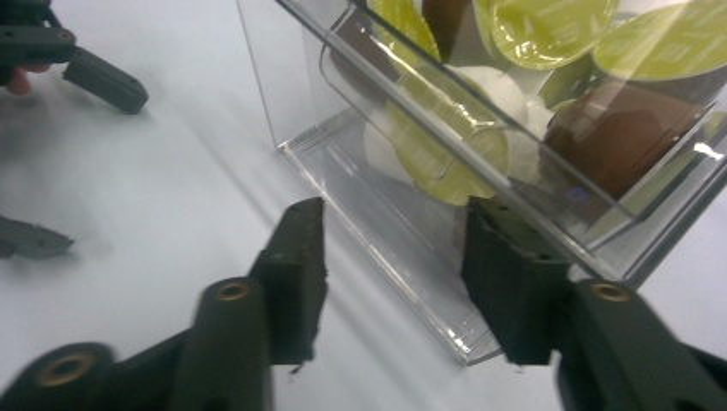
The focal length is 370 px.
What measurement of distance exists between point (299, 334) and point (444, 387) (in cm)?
11.1

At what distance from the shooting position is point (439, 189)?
152 mm

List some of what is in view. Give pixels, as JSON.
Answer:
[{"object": "clear box", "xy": [446, 249]}]

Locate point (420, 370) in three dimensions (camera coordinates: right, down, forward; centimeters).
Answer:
(2.6, 7.3, 16.5)

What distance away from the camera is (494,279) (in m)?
0.084

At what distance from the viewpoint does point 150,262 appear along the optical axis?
7.29 inches

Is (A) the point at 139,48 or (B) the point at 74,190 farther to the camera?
(A) the point at 139,48

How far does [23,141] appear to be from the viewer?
0.221 metres

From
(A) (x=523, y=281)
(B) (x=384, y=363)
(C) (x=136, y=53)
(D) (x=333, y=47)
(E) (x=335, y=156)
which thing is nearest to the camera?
(A) (x=523, y=281)

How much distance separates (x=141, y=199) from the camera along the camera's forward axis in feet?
0.667

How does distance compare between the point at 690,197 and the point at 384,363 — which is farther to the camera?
the point at 384,363

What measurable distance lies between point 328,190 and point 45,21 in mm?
186

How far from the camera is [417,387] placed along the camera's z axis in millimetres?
161

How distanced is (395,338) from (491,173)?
4.50 inches

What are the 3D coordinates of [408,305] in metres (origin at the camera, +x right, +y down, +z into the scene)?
(0.022, 0.048, 0.179)

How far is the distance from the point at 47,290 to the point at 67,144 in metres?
0.092

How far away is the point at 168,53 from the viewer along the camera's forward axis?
0.263 m

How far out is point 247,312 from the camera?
65 mm
